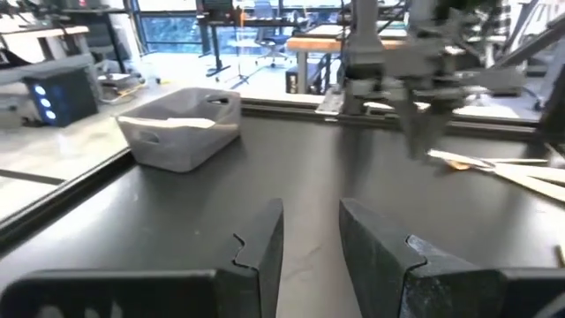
Question: Compute the lateral displacement of the grey bin at column 177, row 129 from the center of the fingertips. A rough figure will do.
Answer: Left: 174 mm

Question: what is distance of the grey bin at column 177, row 129 to the camera
A rough figure will do.
Answer: ~433 mm

